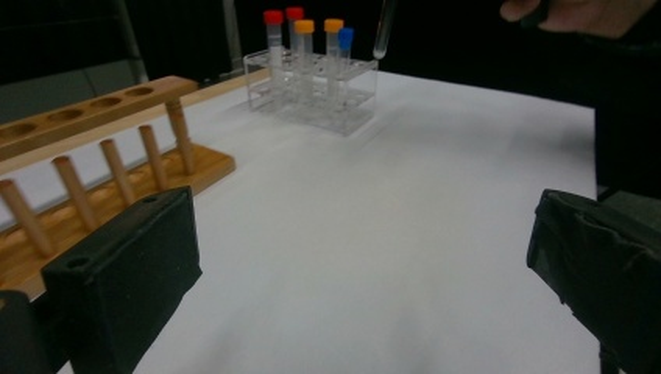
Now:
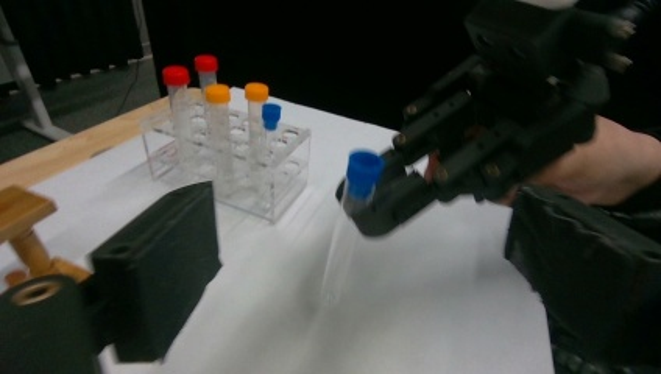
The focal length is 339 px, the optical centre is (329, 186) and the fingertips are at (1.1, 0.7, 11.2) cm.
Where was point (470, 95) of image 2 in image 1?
out of view
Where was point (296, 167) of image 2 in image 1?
[364, 96]
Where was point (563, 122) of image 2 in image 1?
out of view
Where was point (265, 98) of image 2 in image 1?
[340, 28]
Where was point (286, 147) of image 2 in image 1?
[357, 69]
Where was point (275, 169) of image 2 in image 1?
[348, 85]
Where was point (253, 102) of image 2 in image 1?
[330, 32]
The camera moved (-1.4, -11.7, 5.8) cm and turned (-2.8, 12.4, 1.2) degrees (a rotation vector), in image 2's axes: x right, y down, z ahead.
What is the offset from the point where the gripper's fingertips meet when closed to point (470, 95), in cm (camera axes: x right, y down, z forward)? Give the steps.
Match in image 1: out of view, so can't triangulate
Depth ≈ 19.2 cm
Right of the camera = (x − centre x) × depth / focal length = (470 − 329) × 19.2 / 339 = 8.0 cm
Down from the camera = (y − centre y) × depth / focal length = (95 − 186) × 19.2 / 339 = -5.2 cm
From the fingertips = (right, down, depth) − fingertips = (8.0, -5.2, 19.2) − (1.1, 0.7, 11.2) = (6.9, -5.9, 8.0) cm
Between the fingers? no
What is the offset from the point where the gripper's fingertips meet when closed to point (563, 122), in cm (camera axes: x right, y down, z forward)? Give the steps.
Match in image 1: out of view, so can't triangulate
Depth ≈ 15.5 cm
Right of the camera = (x − centre x) × depth / focal length = (563 − 329) × 15.5 / 339 = 10.7 cm
Down from the camera = (y − centre y) × depth / focal length = (122 − 186) × 15.5 / 339 = -2.9 cm
From the fingertips = (right, down, depth) − fingertips = (10.7, -2.9, 15.5) − (1.1, 0.7, 11.2) = (9.6, -3.6, 4.3) cm
Between the fingers? no
